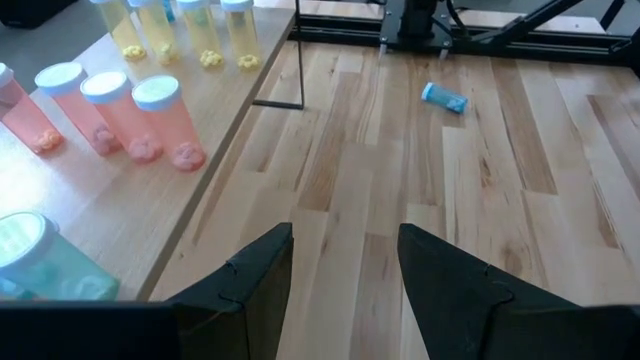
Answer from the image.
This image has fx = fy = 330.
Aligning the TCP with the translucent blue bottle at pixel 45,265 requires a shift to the left.
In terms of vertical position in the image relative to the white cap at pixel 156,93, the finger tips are further down.
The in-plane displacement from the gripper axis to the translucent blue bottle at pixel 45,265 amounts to 12.2cm to the left and 2.0cm down.
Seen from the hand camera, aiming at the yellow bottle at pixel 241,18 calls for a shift up.
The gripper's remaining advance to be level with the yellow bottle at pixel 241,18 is 20.6cm.
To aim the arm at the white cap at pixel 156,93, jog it 10.5cm to the left and 4.0cm up.
